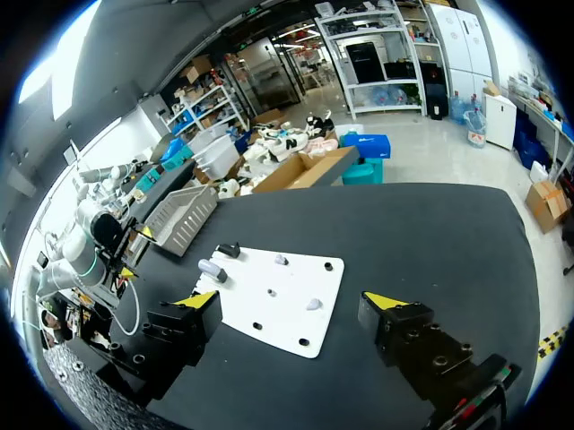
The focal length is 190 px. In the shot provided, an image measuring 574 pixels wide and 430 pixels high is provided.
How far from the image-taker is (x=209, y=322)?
0.270 ft

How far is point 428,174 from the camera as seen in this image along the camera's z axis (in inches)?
50.81

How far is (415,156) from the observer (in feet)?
4.905

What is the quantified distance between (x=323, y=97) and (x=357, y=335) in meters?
5.340

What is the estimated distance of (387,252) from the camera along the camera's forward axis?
0.271 m

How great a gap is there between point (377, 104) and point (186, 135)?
13.856 feet

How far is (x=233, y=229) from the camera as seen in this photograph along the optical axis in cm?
46.8

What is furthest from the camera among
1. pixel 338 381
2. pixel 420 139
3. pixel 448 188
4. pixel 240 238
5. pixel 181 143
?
pixel 181 143

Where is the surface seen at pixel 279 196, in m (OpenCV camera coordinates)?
(-0.030, -0.073, 0.484)

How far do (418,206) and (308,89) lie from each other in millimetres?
6140

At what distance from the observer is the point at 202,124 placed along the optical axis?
3371mm

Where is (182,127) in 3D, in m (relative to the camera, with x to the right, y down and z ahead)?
(-2.699, -2.426, 3.694)

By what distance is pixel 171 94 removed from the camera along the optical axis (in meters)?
3.203

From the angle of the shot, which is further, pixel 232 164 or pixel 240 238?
pixel 232 164

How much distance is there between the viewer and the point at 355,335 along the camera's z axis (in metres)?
0.210

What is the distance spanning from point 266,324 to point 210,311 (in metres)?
0.207

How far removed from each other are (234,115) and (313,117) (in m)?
2.579

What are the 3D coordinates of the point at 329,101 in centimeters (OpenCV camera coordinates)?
(90.7, -290.6, 370.9)

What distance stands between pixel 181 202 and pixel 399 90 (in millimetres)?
3045

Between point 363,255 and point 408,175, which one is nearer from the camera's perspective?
point 363,255

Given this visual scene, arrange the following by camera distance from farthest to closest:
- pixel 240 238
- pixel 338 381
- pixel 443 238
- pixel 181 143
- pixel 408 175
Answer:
pixel 181 143, pixel 408 175, pixel 240 238, pixel 443 238, pixel 338 381

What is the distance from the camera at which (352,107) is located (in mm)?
2423

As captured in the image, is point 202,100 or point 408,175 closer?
point 408,175
